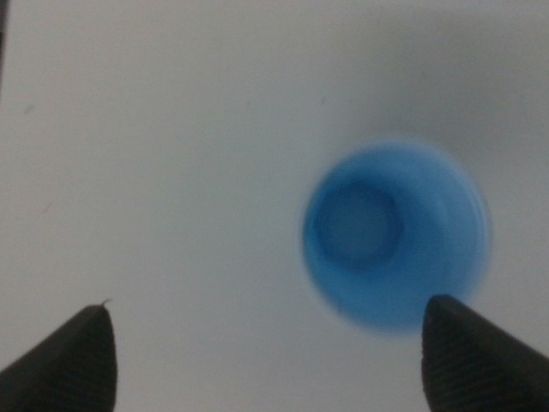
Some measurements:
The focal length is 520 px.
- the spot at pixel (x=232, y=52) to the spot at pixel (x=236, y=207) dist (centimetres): 8.1
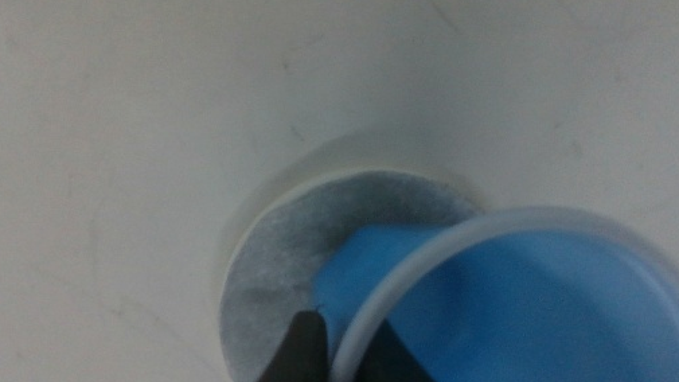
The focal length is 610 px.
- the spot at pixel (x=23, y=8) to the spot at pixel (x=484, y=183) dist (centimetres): 13.1
